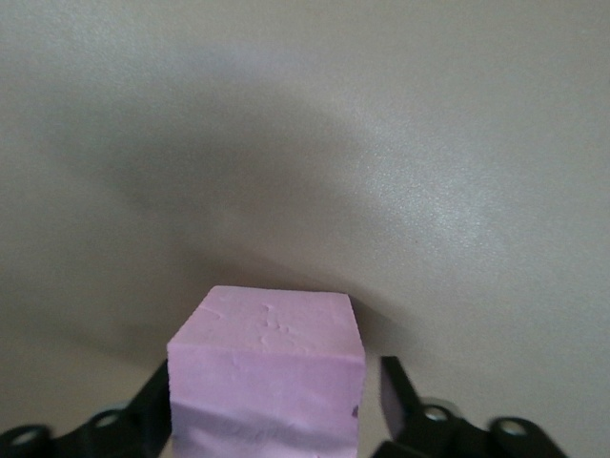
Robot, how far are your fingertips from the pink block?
57mm
